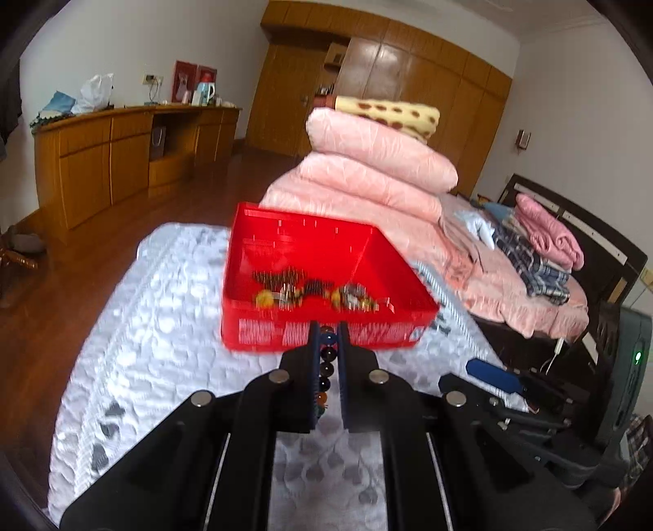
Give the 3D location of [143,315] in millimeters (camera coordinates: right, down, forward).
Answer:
(-208, 53, 223)

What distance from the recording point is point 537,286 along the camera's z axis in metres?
0.801

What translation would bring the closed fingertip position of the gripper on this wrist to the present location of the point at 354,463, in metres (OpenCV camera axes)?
(0.023, 0.135, 0.039)

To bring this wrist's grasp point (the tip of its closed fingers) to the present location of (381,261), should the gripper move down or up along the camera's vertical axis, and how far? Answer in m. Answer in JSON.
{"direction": "up", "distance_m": 0.047}

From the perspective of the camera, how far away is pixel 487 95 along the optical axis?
235.1 centimetres

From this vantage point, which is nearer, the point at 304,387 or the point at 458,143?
the point at 304,387

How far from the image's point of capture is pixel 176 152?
1649 mm

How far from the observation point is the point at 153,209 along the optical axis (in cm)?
128.2

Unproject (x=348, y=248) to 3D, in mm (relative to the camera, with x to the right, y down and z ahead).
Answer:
(37, -36, 465)

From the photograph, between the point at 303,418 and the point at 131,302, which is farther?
the point at 131,302

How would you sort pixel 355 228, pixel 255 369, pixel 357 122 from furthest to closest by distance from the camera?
pixel 357 122 → pixel 355 228 → pixel 255 369

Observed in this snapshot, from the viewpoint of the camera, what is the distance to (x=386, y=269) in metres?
0.406

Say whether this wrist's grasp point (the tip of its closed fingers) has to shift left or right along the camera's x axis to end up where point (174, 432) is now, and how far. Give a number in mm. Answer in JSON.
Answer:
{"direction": "left", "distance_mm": 42}

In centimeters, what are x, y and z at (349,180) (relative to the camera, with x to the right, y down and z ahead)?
(8.3, -34.2, 93.7)

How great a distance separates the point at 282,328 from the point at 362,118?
3.016 feet

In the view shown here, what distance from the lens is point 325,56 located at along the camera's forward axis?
109.81 inches

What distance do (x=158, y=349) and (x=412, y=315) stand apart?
0.273 metres

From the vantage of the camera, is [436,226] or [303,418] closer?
[303,418]

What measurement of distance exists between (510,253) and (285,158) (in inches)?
127.32

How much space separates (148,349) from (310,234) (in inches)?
12.29

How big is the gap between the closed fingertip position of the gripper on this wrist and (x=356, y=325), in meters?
0.125

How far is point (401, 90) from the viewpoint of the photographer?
2.590 meters

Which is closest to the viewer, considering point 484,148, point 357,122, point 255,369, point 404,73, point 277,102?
point 255,369

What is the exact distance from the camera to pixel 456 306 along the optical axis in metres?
0.428

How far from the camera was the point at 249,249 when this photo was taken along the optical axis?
1.285 feet

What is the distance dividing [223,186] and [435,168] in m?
1.656

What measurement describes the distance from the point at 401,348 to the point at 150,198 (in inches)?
70.76
